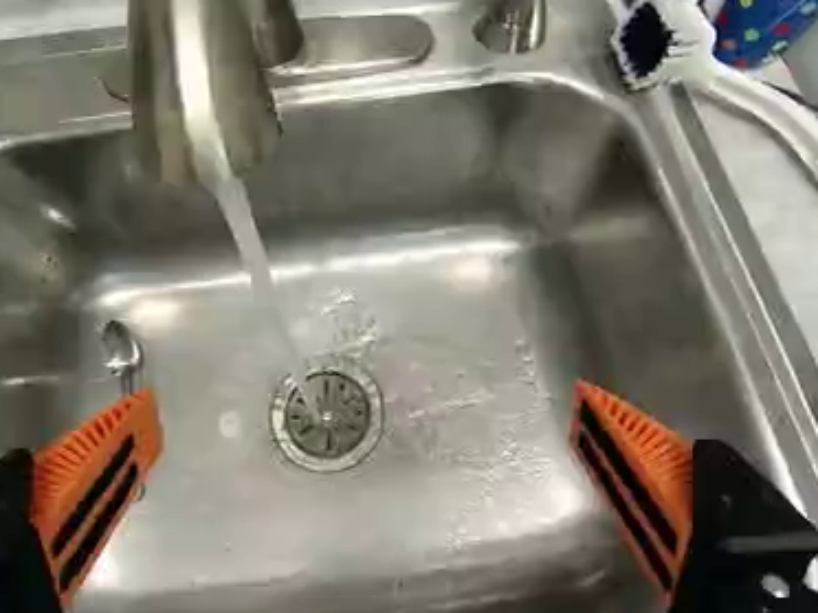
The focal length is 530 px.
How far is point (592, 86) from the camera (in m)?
0.407
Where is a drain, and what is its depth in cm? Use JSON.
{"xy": [324, 416], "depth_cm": 52.5}
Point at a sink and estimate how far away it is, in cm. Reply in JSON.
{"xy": [498, 346], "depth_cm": 53.9}
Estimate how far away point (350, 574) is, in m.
0.464
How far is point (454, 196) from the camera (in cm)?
52.1
